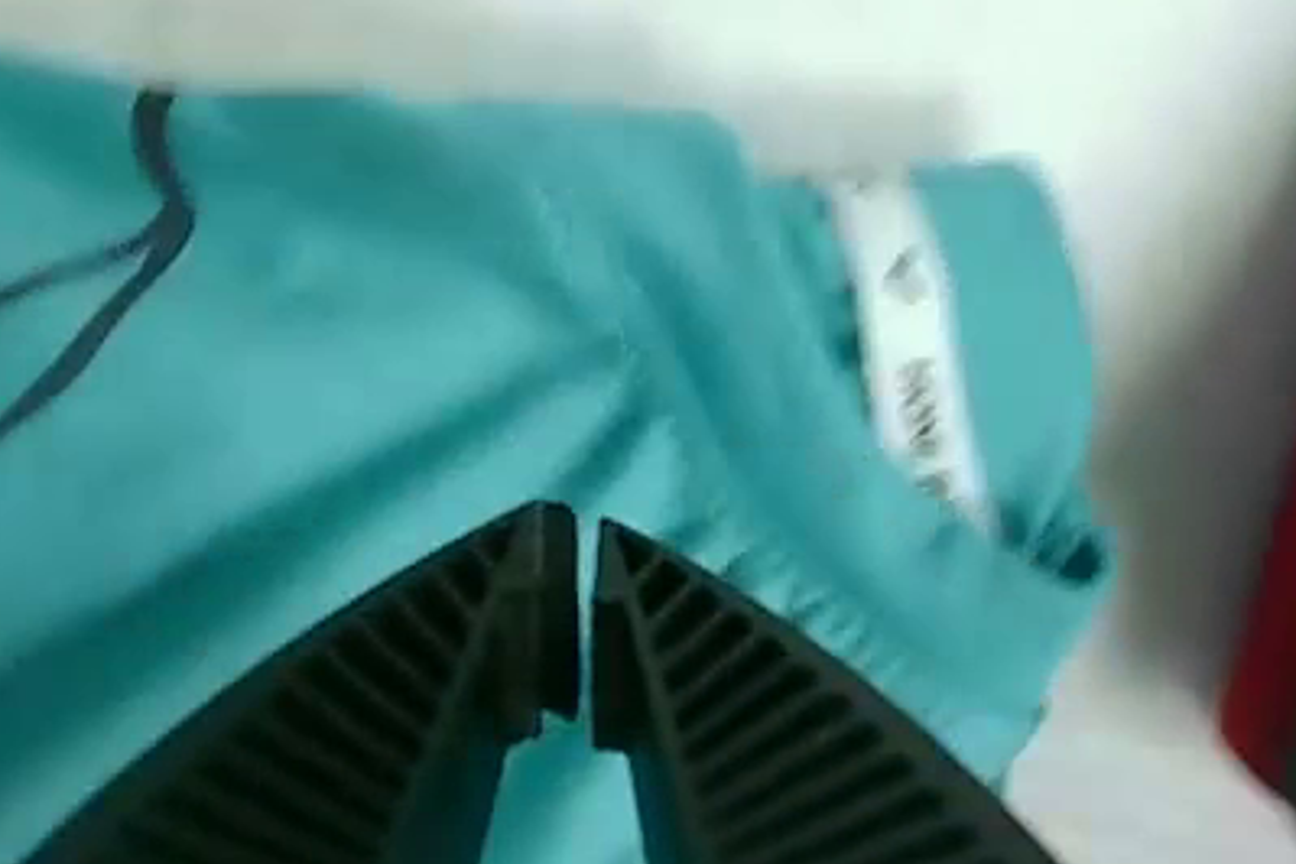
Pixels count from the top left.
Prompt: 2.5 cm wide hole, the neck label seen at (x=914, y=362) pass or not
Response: Yes.

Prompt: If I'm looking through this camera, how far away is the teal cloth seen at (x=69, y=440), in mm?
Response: Roughly 182 mm.

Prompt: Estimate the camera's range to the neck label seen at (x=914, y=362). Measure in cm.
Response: Roughly 17.8 cm.

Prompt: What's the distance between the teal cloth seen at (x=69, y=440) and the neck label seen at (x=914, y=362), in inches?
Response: Roughly 4.1 in.

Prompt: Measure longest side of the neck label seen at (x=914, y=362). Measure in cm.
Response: Roughly 4.0 cm.

